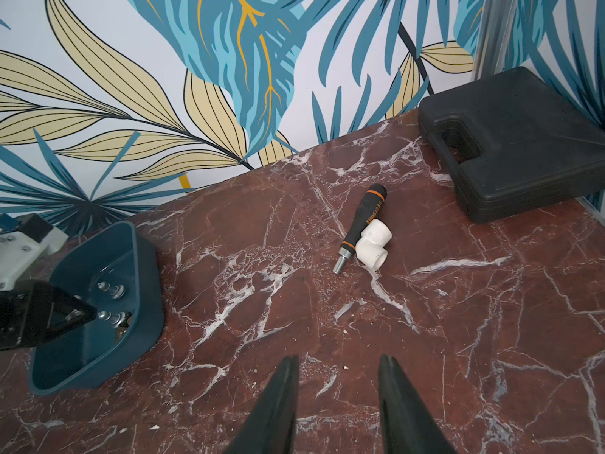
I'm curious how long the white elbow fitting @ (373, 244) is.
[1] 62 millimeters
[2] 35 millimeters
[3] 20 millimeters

1

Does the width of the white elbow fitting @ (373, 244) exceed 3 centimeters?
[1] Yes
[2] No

1

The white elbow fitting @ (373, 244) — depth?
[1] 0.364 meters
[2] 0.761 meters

1

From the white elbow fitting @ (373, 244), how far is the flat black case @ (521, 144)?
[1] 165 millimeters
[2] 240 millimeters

2

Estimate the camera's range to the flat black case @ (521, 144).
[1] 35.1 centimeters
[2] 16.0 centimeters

1

